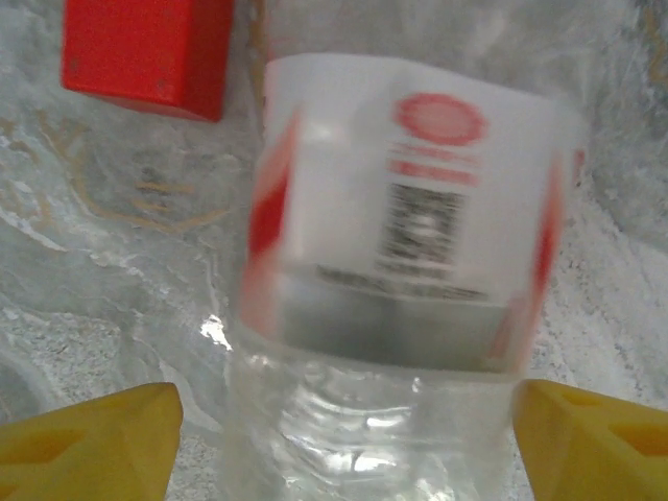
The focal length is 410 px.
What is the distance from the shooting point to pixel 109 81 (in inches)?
3.73

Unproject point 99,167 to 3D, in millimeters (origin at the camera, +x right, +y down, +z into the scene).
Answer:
(-75, -26, 127)

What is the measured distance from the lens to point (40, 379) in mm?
140

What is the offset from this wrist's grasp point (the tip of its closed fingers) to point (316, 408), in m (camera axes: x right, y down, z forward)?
(-0.009, 0.017, 0.042)

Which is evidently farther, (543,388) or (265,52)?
(265,52)

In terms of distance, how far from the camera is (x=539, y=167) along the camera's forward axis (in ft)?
0.391

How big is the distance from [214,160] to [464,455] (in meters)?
0.126

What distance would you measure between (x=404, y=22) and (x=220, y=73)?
0.179 feet

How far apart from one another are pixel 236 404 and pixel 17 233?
3.58 inches

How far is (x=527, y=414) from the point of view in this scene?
0.283 feet

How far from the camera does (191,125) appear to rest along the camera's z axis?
0.124 metres

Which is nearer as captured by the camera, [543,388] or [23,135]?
[543,388]

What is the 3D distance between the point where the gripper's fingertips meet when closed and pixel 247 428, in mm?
60

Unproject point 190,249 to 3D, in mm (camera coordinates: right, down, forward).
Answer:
(-47, 0, 130)

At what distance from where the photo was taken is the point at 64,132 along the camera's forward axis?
126 mm

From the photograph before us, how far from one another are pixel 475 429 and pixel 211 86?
5.25 inches

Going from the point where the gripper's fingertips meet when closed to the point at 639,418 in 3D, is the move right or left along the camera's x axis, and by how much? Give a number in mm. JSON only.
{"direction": "right", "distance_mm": 51}

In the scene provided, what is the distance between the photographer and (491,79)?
11.7 centimetres

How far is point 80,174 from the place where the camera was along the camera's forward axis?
128mm

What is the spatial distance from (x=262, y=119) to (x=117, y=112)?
0.045 m

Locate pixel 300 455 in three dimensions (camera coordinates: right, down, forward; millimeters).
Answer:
(-13, 70, 138)

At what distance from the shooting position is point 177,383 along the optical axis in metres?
0.137

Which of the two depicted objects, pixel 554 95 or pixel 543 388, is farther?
pixel 554 95

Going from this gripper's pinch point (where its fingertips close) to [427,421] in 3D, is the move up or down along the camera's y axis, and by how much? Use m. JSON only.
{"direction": "down", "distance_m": 0.021}

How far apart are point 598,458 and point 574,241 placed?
7.6 cm
